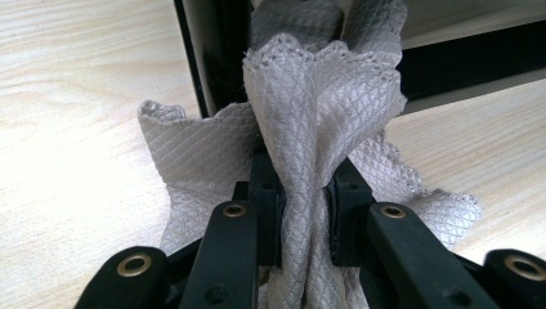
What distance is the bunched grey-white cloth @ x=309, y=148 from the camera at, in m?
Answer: Its depth is about 0.078 meters.
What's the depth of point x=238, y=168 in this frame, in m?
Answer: Estimated at 0.094 meters.
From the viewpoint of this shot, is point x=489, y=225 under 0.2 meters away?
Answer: Yes.
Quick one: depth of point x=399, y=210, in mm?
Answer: Somewhere near 71 millimeters.
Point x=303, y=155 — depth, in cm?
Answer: Somewhere near 7.7 centimeters.
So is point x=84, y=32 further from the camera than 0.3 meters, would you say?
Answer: No.
